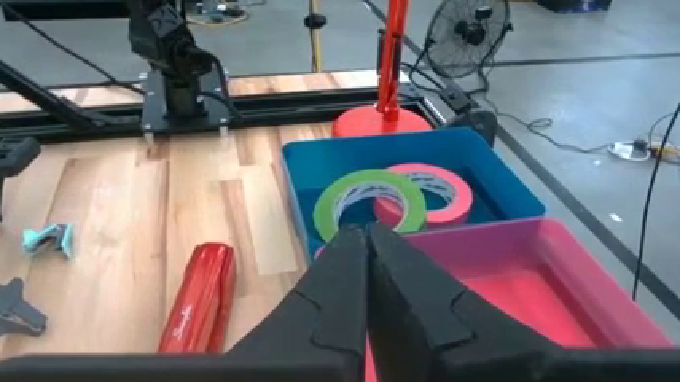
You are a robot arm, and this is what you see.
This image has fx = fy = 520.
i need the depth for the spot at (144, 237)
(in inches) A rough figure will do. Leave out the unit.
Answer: 22
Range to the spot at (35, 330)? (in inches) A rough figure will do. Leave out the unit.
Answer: 18
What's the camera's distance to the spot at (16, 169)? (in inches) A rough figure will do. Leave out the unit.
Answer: 20
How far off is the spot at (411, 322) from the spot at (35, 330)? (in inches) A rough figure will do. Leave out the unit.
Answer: 19
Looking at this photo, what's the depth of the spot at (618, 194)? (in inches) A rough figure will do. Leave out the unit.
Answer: 86
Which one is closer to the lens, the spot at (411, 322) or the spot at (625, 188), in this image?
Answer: spot at (411, 322)
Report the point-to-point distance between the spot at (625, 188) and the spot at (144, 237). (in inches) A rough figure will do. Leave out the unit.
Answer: 86
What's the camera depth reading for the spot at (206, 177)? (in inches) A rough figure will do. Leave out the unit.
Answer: 26
